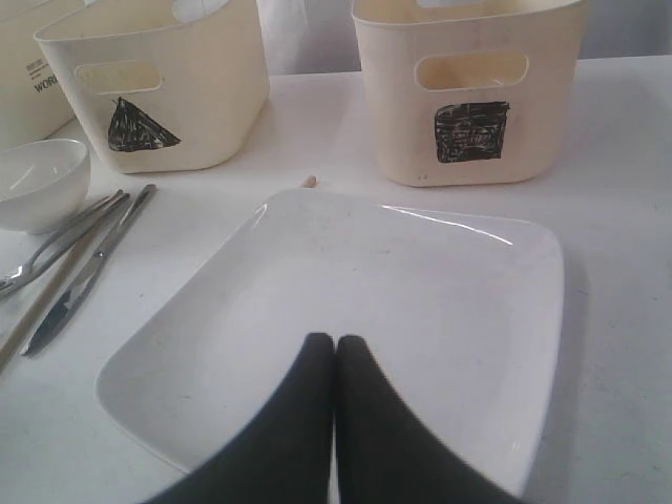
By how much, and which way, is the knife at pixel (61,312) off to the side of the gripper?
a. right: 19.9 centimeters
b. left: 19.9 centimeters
b
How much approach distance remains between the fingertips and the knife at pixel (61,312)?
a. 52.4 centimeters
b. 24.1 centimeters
b
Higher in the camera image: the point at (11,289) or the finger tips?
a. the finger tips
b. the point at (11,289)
b
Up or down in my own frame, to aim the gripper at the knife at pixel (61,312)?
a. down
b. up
a
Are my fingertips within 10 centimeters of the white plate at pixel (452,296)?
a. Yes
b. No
b
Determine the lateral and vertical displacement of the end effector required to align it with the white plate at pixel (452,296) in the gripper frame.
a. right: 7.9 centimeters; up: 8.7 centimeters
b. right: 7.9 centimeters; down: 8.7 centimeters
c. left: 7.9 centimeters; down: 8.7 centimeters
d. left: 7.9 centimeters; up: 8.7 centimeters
b
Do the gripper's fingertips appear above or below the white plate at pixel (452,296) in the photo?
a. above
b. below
b
